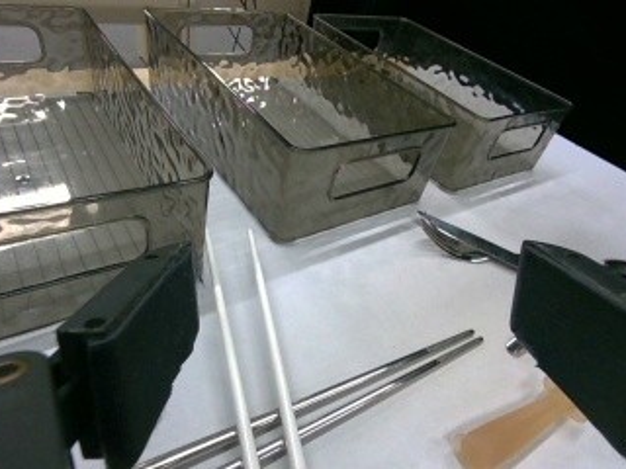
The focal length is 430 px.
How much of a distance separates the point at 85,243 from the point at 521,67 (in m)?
0.777

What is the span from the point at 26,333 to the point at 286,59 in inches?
15.22

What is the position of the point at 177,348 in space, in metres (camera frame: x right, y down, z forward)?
(-0.028, 0.023, 0.088)

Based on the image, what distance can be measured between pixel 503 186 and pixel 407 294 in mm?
208

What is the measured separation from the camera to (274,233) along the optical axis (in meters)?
0.295

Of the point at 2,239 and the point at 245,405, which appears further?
the point at 245,405

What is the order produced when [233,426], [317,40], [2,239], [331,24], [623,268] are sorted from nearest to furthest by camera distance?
[2,239] → [233,426] → [623,268] → [317,40] → [331,24]

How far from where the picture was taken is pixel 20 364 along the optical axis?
6.3 cm

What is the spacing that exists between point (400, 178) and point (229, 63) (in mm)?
242

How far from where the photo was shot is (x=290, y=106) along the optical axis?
0.461m

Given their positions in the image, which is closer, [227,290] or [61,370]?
[61,370]

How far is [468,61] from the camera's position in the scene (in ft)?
1.656

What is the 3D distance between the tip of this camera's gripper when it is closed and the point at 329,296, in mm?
159

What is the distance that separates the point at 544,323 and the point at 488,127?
0.998ft

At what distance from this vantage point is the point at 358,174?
1.231ft

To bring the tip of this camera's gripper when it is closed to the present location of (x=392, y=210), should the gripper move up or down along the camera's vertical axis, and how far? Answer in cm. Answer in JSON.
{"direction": "up", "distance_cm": 2.8}

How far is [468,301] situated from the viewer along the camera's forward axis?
0.289 meters

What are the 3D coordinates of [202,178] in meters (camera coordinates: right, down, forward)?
(-0.054, -0.027, 0.208)

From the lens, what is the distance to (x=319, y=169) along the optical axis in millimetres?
264

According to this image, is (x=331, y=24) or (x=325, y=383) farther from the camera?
(x=331, y=24)

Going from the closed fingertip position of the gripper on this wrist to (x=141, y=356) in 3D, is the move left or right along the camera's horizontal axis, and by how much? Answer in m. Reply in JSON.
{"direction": "left", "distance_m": 0.041}

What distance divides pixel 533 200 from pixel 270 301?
11.75 inches

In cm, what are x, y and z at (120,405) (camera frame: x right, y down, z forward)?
(-3.0, 2.7, 6.7)

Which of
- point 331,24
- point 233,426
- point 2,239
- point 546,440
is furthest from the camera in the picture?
point 331,24

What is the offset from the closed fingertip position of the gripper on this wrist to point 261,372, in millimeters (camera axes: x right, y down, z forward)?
(-39, 64, 108)

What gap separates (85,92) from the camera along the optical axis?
39.5cm

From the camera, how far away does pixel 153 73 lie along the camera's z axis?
411mm
